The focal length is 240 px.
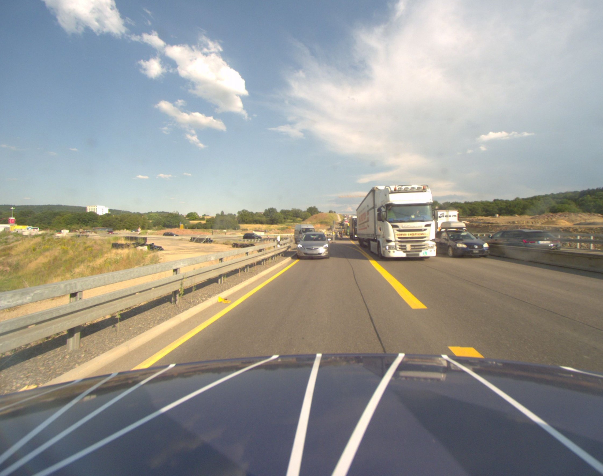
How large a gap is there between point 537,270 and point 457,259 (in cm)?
380

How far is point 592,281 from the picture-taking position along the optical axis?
6.66m

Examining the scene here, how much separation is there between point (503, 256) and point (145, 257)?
103ft

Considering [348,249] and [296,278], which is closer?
[296,278]

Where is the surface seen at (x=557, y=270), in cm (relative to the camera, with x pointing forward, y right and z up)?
(848, 964, -121)

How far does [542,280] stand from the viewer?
6.92 meters

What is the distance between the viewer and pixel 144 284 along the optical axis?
4.61 meters

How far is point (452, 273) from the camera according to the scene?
27.6ft

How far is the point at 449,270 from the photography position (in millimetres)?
9112

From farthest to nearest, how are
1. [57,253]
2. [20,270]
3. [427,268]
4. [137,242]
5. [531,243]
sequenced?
[57,253] → [20,270] → [137,242] → [531,243] → [427,268]

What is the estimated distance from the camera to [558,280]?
22.5 ft

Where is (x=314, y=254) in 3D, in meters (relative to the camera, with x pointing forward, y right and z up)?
(12.50, 0.72, -0.83)

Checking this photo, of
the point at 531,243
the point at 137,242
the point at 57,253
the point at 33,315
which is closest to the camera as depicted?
the point at 33,315

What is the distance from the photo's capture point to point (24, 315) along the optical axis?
2.97 m

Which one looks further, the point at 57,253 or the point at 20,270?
the point at 57,253

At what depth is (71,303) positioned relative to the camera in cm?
346

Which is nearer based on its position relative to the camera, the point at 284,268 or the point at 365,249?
the point at 284,268

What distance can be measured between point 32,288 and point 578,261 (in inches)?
2008

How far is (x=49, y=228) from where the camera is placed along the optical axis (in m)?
80.8

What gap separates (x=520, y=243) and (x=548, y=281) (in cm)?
599

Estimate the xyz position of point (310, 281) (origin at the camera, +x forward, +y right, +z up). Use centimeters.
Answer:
(805, 33, -143)

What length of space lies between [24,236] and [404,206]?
323ft

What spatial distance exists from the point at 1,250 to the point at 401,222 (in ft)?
297
